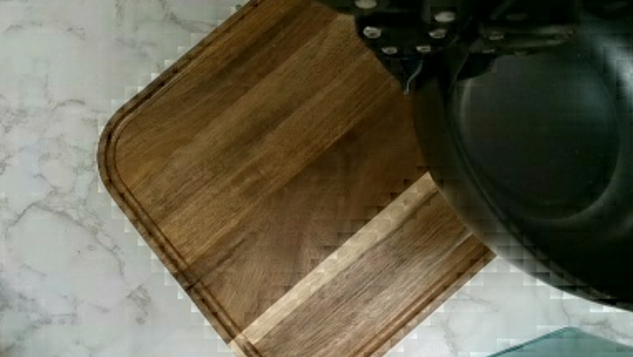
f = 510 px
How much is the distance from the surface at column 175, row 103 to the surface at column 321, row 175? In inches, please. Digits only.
5.9

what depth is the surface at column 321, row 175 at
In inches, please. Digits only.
17.8

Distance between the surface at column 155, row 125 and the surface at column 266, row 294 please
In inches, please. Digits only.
7.2

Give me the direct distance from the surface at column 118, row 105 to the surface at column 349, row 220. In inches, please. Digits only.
9.3

